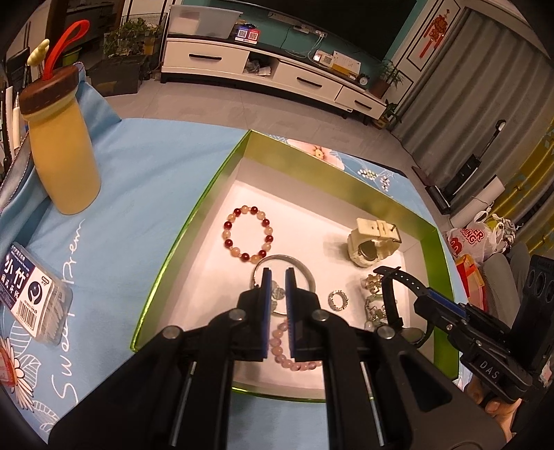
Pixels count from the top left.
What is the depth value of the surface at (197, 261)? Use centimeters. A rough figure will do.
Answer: The depth is 17 centimeters.
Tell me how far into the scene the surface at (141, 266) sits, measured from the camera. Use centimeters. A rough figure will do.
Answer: I'd say 15 centimeters.
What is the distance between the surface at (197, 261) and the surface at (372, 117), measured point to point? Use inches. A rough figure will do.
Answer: Looks like 90 inches.
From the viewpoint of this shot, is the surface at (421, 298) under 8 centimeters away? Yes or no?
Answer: No.
